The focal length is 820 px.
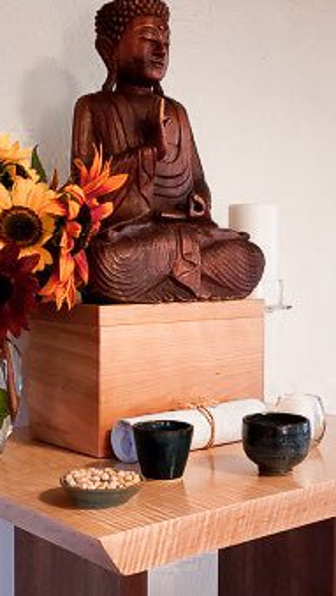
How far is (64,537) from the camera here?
2.60ft

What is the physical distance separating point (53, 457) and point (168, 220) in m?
0.37

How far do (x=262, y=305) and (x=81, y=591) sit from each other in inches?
18.8

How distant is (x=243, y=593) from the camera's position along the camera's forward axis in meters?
1.37

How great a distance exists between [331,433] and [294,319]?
1.76 ft

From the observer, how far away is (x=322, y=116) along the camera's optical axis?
1.78 m

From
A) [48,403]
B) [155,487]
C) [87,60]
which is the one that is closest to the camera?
[155,487]

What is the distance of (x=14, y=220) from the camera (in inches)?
37.9

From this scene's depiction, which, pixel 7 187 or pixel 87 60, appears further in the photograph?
pixel 87 60

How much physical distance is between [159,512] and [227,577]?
0.64 meters

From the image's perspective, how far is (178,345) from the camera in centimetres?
110

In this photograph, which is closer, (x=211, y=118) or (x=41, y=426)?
(x=41, y=426)

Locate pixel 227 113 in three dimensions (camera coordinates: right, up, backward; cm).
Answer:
(12, 36, -161)

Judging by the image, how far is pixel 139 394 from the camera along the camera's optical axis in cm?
106

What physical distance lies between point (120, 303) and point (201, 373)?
159 millimetres

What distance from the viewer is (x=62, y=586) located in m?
1.05

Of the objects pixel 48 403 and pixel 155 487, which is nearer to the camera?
pixel 155 487

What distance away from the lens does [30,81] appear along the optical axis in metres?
1.32

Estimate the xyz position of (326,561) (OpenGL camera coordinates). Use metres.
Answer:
(0.23, -0.39, -1.22)

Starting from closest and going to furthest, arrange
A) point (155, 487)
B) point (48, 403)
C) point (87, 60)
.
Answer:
1. point (155, 487)
2. point (48, 403)
3. point (87, 60)

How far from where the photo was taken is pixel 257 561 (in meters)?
1.34

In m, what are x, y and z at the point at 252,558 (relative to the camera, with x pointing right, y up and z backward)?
(0.14, -0.43, -1.35)

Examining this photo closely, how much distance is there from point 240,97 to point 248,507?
3.21 feet
